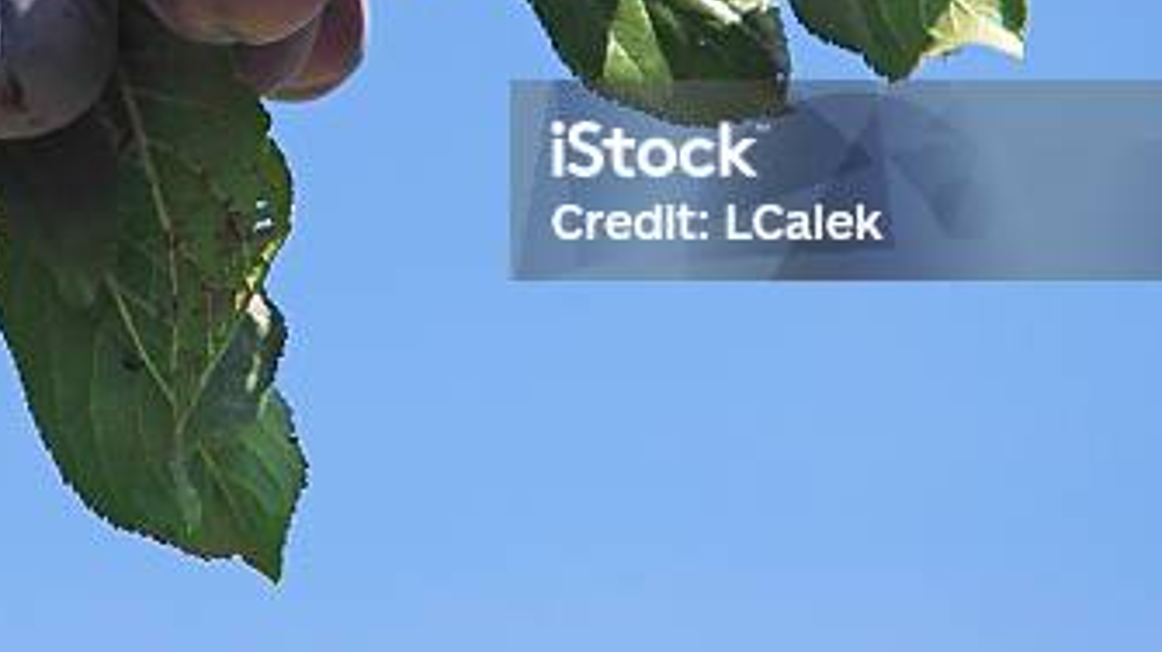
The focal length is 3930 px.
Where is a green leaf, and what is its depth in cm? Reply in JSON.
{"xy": [157, 303], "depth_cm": 63.1}
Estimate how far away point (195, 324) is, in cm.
62.8
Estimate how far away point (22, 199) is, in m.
0.637
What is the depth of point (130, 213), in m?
0.632
